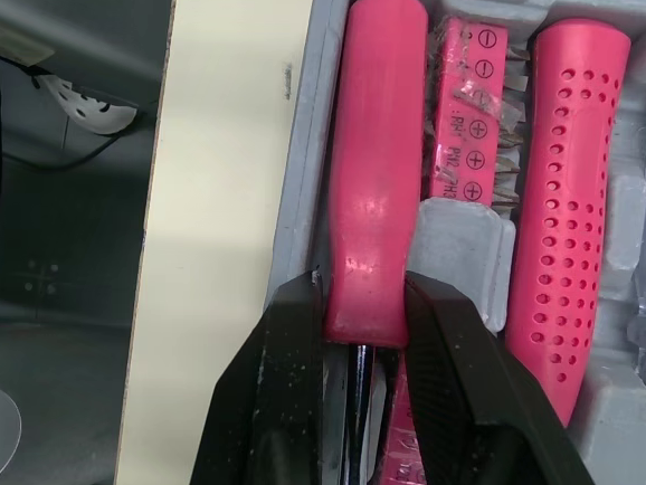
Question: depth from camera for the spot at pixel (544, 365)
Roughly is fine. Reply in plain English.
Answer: From the look of it, the spot at pixel (544, 365) is 104 mm from the camera.

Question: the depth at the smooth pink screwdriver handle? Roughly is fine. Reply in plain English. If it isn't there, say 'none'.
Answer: Seen from the camera, the smooth pink screwdriver handle lies at a depth of 96 mm.

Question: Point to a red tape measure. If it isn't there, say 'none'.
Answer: none

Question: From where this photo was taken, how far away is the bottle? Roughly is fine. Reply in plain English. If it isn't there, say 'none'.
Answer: none

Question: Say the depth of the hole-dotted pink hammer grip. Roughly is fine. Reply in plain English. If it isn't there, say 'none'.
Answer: The z-distance from the camera to the hole-dotted pink hammer grip is 106 mm.

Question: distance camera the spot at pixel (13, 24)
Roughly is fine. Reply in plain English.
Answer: Along the camera's viewing axis, the spot at pixel (13, 24) is 215 mm out.

